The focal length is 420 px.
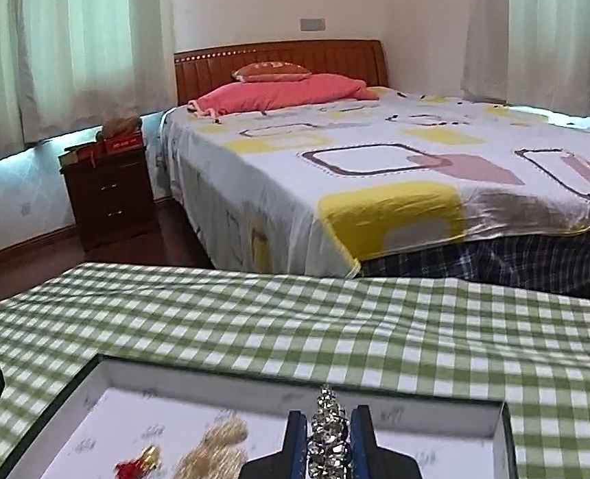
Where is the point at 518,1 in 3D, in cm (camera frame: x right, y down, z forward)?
(94.0, -112.9, 146.7)

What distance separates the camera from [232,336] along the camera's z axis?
39.7 cm

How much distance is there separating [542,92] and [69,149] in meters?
2.234

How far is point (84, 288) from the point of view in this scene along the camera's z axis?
0.589 m

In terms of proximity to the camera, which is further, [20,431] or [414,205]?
[414,205]

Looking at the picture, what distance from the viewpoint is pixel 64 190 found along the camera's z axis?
227.4 cm

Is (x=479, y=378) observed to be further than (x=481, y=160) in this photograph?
No

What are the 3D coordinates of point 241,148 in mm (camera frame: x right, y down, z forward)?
(-122, -210, 938)

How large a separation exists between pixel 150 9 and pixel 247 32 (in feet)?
2.110

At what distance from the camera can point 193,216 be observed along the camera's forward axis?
1.566m

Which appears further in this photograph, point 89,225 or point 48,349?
point 89,225

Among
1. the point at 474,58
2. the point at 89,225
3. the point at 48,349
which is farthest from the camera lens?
the point at 89,225

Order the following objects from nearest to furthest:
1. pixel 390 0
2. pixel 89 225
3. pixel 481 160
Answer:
pixel 481 160 < pixel 89 225 < pixel 390 0

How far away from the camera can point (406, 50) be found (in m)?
2.519

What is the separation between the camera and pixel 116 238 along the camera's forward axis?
84.51 inches

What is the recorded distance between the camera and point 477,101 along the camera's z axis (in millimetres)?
1955

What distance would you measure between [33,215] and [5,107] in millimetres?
712

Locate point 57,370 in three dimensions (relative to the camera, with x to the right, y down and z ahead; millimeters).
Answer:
(-250, 123, 372)

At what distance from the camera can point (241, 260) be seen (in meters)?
0.892

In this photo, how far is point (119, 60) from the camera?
2121 mm

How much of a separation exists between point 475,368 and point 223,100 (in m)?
2.010

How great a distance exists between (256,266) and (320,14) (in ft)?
7.792

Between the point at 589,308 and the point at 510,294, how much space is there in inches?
4.11
